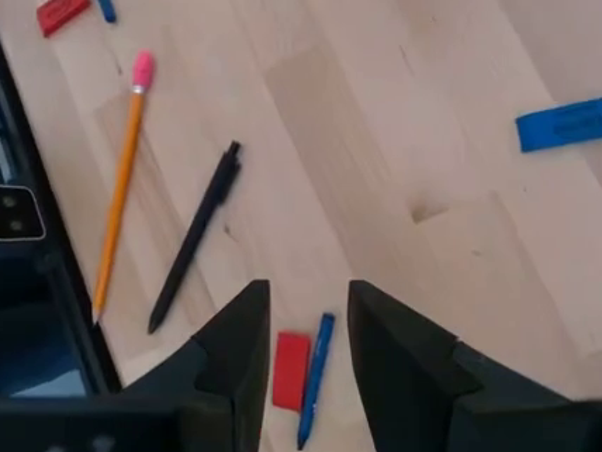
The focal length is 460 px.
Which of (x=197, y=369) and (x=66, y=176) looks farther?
(x=66, y=176)

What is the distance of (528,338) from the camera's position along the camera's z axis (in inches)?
10.14

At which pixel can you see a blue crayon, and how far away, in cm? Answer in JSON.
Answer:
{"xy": [312, 375], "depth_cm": 28.5}

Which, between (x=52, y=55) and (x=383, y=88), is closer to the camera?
(x=383, y=88)

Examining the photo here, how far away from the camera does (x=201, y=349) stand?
0.225ft

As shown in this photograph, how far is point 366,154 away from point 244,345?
22.4cm

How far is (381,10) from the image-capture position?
10.96 inches

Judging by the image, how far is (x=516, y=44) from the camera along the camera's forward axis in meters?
0.259

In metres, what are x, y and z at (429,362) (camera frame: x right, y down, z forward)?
(0.019, 0.021, 0.071)

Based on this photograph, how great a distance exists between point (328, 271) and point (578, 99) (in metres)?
0.167

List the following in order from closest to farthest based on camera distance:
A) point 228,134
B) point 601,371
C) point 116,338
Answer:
point 601,371 → point 228,134 → point 116,338

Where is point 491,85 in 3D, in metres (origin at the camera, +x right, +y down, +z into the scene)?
(0.107, -0.079, 0.263)

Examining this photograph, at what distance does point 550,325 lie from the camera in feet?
0.836

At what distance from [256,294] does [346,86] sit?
8.60 inches

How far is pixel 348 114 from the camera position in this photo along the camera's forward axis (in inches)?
11.16

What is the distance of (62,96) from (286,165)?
192mm

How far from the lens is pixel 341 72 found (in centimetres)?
28.5

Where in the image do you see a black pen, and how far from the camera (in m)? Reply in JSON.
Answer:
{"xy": [197, 237], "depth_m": 0.305}

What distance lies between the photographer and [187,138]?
12.28 inches

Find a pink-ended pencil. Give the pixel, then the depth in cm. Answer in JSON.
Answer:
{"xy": [120, 185], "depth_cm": 32.1}
